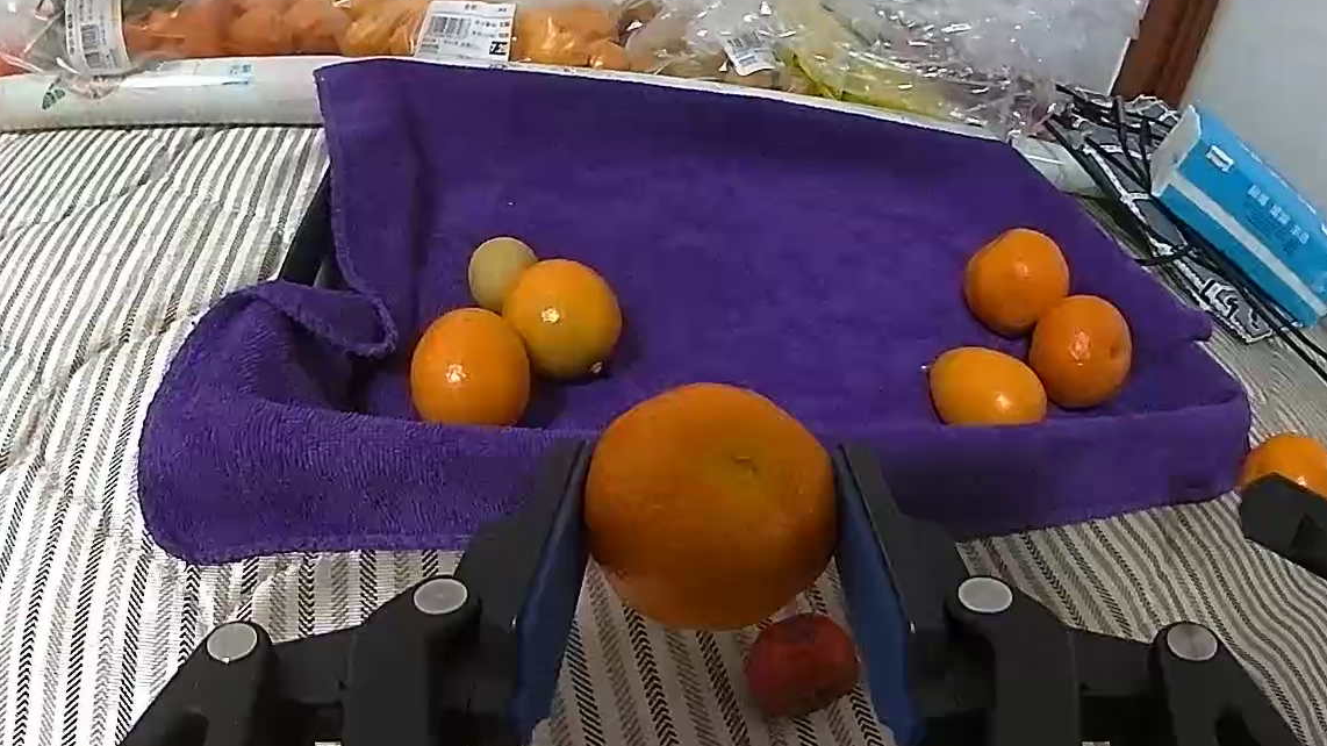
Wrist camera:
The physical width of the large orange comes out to 0.038 meters.
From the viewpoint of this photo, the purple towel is 0.302 meters away.
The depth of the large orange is 0.097 meters.
